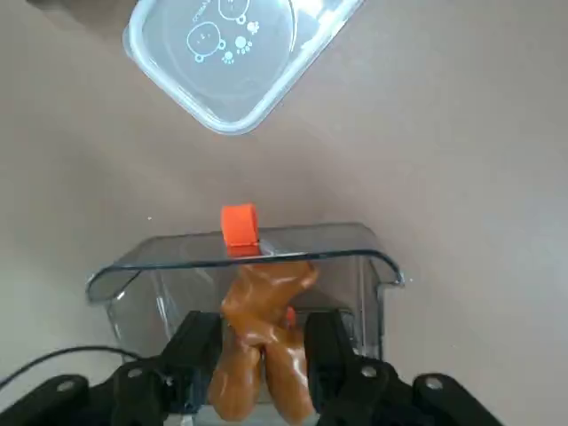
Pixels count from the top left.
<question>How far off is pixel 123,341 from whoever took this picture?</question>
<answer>Relative to the camera, pixel 123,341 sits at a depth of 331 millimeters.</answer>
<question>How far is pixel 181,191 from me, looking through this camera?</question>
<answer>Pixel 181,191 is at a depth of 279 millimeters.</answer>
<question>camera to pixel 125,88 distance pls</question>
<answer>Seen from the camera, pixel 125,88 lies at a depth of 257 millimeters.</answer>
